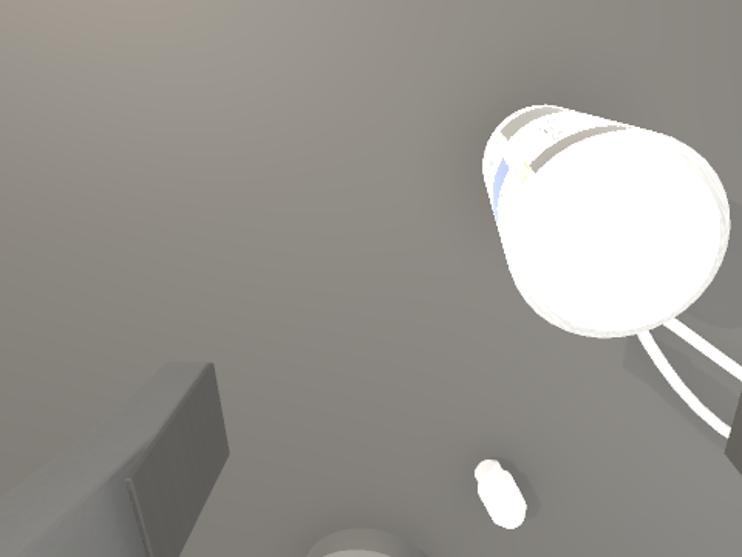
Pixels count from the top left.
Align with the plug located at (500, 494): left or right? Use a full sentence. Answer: To center on the plug located at (500, 494), the arm must translate right.
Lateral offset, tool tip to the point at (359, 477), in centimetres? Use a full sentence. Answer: Measured left/right from the fingertips, the point at (359, 477) sits 5 cm left.
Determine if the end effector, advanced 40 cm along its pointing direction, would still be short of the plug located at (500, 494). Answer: no
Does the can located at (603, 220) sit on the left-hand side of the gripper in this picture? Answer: no
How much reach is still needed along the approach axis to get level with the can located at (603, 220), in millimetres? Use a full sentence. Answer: The axial distance from the jaws to the can located at (603, 220) is 43 mm.
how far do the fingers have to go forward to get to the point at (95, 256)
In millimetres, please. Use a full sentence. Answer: Along where the gripper points, the separation between its tips and the point at (95, 256) is 191 mm.
